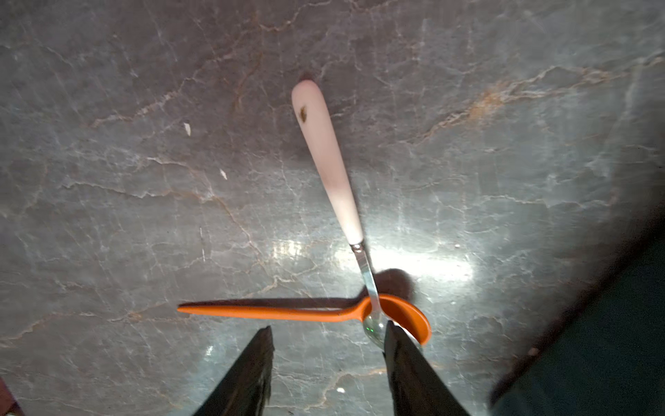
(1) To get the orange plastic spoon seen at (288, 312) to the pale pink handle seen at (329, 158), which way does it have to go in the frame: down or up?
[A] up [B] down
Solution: A
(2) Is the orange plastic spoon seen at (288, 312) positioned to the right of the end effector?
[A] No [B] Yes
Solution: A
